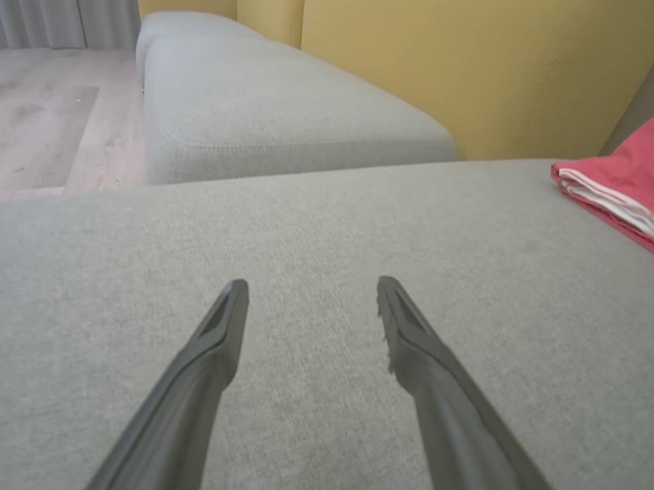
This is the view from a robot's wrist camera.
I want to know how far pixel (110, 39) is from the camera.
(A) 156.2 cm
(B) 281.2 cm
B
How far off is pixel (99, 390) from pixel (110, 39)?
(A) 188.4 cm
(B) 373.7 cm
(C) 1469.8 cm
(D) 741.1 cm
B
Order pixel (333, 227) and pixel (455, 335) by distance to the camera: which is closest?
(A) pixel (455, 335)
(B) pixel (333, 227)
A
distance camera pixel (564, 328)
(A) 11.4 cm
(B) 30.9 cm
(C) 18.7 cm
C
What's the depth of pixel (633, 229) in this frame?
(A) 15.4 cm
(B) 29.3 cm
B
What depth does the camera see pixel (374, 141) at?
(A) 13.1 cm
(B) 27.6 cm
(C) 57.9 cm
(D) 121.8 cm
C
Give me the range from the camera to pixel (99, 390).
(A) 1.4 cm
(B) 5.9 cm
(C) 2.8 cm
(D) 12.4 cm
D
